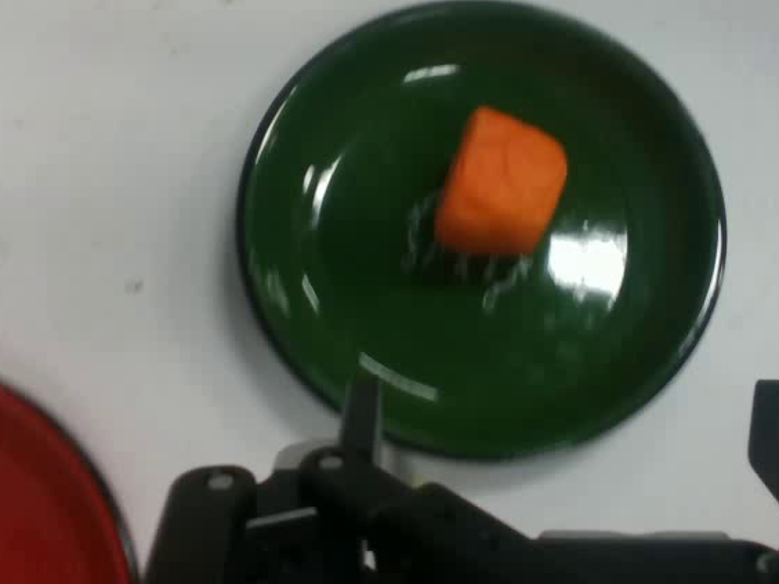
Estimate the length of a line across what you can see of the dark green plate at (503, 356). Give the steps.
Physical span: about 21.9 cm
Edge pixels: (270, 109), (694, 344)
Span in the image = sqrt((694 - 270)^2 + (344 - 109)^2) = 485 px
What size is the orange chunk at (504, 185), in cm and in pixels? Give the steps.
Physical span: about 6.3 cm
Edge pixels: (479, 255), (526, 124)
Span in the image = sqrt((526 - 479)^2 + (255 - 124)^2) = 139 px
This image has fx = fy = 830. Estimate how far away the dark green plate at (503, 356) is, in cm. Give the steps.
Distance from the camera = focal length * physical span / span in the image = 830 * 21.9 / 485 = 37.5 cm
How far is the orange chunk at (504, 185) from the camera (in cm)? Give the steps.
Distance from the camera = focal length * physical span / span in the image = 830 * 6.3 / 139 = 37.6 cm
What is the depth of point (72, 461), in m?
0.348
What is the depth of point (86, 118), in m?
0.412
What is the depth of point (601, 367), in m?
0.378
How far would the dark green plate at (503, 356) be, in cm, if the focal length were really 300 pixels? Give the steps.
Distance from the camera = focal length * physical span / span in the image = 300 * 21.9 / 485 = 13.5 cm
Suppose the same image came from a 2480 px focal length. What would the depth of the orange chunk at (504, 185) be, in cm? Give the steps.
Distance from the camera = focal length * physical span / span in the image = 2480 * 6.3 / 139 = 112.4 cm
